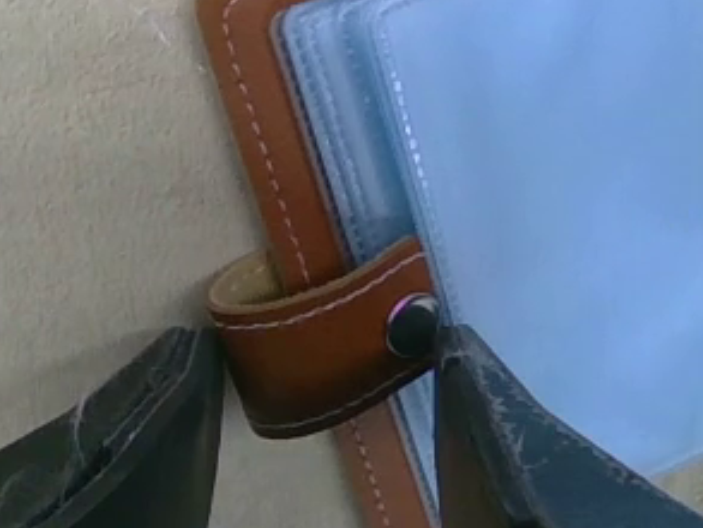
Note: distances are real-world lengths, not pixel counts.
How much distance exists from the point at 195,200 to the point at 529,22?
0.054m

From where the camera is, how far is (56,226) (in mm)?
145

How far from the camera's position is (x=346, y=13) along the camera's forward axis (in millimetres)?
138

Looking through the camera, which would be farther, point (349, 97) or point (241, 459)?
point (241, 459)

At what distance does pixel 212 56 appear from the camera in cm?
14.0

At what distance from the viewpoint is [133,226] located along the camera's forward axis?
148 millimetres

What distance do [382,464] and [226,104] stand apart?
0.067 metres

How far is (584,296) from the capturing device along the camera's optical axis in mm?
160

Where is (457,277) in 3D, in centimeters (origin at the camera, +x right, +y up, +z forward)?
(1.6, -0.2, 15.3)

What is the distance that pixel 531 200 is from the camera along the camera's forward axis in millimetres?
151

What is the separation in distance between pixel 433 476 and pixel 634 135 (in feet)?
0.217

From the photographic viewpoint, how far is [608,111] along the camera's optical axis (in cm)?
14.9

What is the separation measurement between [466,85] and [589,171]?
0.024 meters

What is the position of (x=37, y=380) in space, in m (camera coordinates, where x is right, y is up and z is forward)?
(-0.046, -0.017, 0.153)

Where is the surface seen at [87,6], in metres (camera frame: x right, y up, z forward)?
(-0.035, 0.034, 0.134)

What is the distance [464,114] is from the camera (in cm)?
14.3

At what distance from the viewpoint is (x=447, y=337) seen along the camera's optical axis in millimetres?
138

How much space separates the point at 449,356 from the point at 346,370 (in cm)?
2.6

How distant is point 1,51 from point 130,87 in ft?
0.057

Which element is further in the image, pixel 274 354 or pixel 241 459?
pixel 241 459
